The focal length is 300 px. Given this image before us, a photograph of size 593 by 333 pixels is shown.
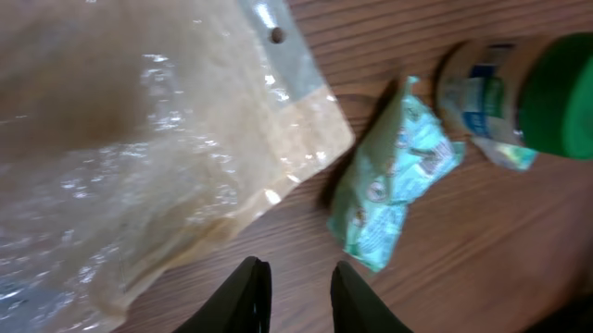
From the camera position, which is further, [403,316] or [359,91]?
[403,316]

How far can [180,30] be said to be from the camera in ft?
0.404

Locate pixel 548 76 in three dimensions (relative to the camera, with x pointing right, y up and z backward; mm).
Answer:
(126, 46, -150)

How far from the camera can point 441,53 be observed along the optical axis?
0.689ft

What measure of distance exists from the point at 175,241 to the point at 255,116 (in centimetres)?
7.7

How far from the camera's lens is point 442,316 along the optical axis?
319 mm

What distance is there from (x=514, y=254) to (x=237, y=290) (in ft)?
1.245

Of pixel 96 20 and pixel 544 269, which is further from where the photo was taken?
pixel 544 269

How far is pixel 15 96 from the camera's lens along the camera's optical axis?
10.8 cm

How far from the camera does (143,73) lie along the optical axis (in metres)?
0.118

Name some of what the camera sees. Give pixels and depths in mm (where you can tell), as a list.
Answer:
- green-lidded jar (556, 92): 147 mm
- clear bag (140, 139)

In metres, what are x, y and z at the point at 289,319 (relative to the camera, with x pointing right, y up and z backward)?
(-0.006, -0.119, -0.233)

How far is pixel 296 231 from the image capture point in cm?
20.9

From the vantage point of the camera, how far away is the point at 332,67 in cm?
18.2

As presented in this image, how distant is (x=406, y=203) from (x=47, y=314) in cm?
20.5

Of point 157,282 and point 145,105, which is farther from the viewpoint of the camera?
point 157,282

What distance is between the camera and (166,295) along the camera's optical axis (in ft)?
0.610

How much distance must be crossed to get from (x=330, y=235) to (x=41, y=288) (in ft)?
0.537
